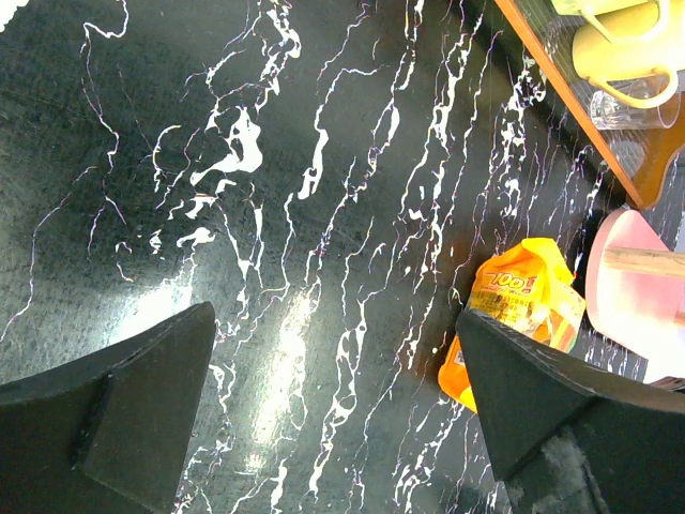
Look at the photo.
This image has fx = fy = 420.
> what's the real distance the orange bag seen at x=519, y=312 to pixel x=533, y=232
5.7 inches.
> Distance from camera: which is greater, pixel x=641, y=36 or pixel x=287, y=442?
Pixel x=641, y=36.
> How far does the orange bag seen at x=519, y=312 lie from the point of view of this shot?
14.7 inches.
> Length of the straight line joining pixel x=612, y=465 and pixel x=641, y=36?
16.9 inches.
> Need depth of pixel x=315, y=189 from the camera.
11.6 inches.
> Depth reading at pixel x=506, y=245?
17.6 inches.
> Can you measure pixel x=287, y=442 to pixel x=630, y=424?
11.0 inches.
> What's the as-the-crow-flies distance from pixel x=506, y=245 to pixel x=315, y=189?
9.9 inches.
